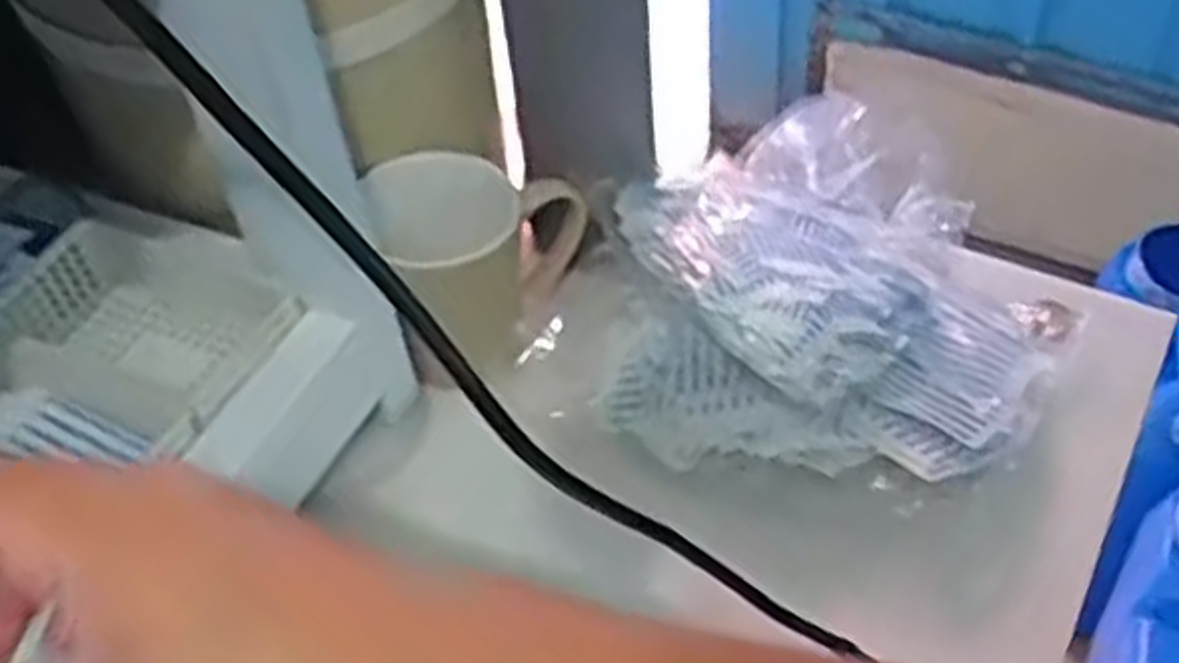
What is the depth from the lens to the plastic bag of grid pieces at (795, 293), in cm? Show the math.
Edge pixels: (607, 324), (1050, 327)
Actual size across the view ~ 22.6 cm
Size in the image = sqrt((1050 - 607)**2 + (327 - 324)**2) = 443 px
Focal length ~ 1290 px
Depth = focal length * actual size / size in the image = 1290 * 22.6 / 443 = 65.8 cm
